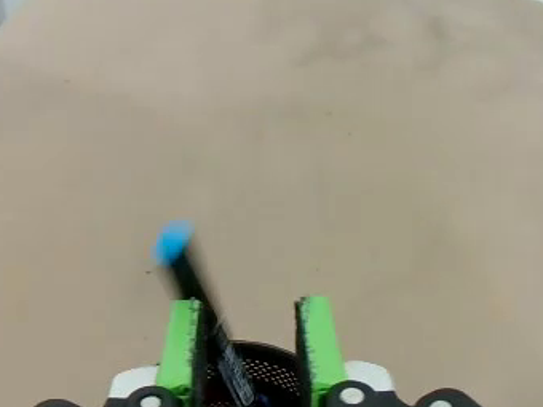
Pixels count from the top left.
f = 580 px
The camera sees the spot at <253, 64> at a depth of forty-six centimetres.
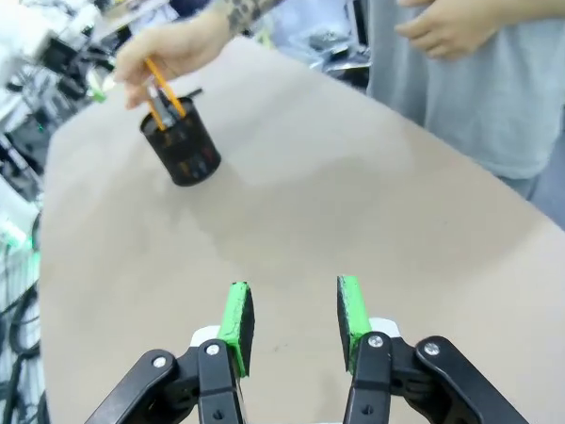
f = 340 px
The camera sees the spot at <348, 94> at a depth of fifty-one centimetres.
